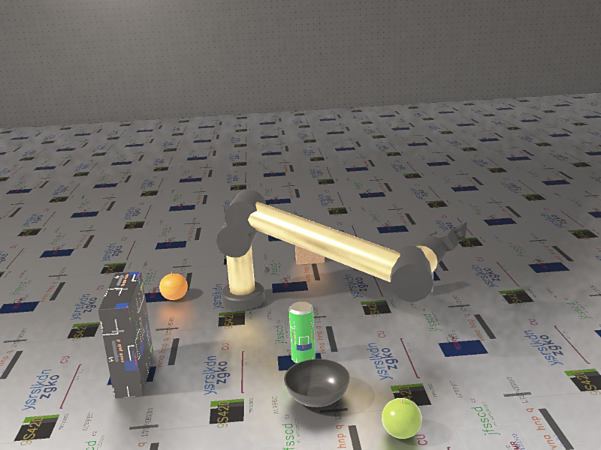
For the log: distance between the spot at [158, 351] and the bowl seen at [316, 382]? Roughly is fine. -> About 40 cm apart.
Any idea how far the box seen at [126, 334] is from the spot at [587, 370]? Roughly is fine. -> I get 96 cm.
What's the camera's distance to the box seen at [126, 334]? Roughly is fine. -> 125 cm.
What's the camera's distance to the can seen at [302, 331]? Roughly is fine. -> Somewhere near 135 cm.
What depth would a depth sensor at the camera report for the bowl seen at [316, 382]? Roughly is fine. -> Looks like 131 cm.
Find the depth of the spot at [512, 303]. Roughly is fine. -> The spot at [512, 303] sits about 160 cm away.
